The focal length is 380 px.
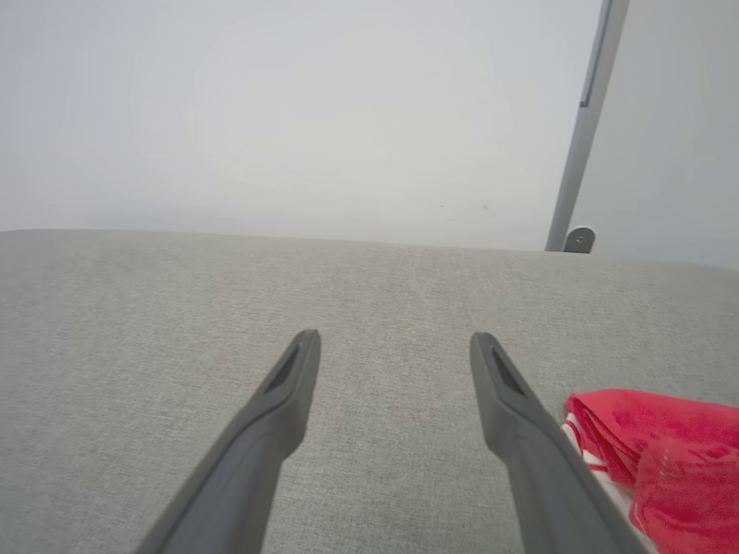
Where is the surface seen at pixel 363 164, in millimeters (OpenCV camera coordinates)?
(-9, -171, 578)

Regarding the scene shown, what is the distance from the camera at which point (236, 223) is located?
2.266 ft

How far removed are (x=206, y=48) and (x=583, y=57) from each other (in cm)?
49.4

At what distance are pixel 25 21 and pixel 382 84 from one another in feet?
1.783

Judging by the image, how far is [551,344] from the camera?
0.923ft

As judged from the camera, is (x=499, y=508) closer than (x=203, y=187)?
Yes

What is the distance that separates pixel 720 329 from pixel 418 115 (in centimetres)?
41.5

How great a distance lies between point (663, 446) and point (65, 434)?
1.132 ft

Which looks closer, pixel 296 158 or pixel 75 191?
pixel 296 158

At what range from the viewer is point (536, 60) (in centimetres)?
44.9

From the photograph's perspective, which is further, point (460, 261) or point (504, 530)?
point (460, 261)

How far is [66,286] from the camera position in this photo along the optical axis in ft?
1.306

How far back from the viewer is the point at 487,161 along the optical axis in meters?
0.537

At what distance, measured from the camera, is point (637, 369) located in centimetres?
25.8

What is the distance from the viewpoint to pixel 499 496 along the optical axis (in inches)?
7.96

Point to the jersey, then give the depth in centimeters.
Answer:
(706,462), 14.0 centimeters

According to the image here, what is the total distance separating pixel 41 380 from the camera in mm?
294

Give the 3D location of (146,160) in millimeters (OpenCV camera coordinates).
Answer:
(-378, -198, 654)
